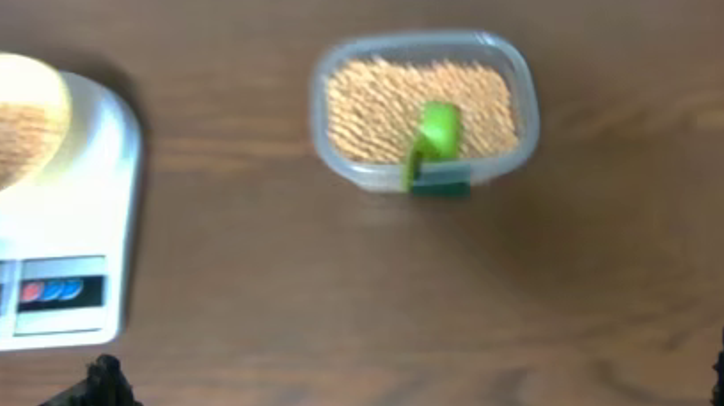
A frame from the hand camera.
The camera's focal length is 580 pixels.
camera to the point at column 664, row 31 distance pls
Answer in a sentence. Seen from the camera, the point at column 664, row 31 lies at a depth of 0.510 m.
Guess how far the point at column 4, row 25 is from the lens. Answer in a sentence. Judging by eye, the point at column 4, row 25 is 0.560 m from the camera.
If I drew a straight line from the point at column 192, row 261 to the point at column 621, row 101, how long would it be? Answer in a sentence. distance from the point at column 192, row 261 to the point at column 621, row 101 is roughly 0.382 m
Guess how far the point at column 275, row 334 is from the lens. Answer in a sentence. Measured from the camera, the point at column 275, row 334 is 0.428 m away.
Tell me the distance from the camera to the point at column 192, row 261. Answer in a sentence. The point at column 192, row 261 has a depth from the camera of 0.455 m.
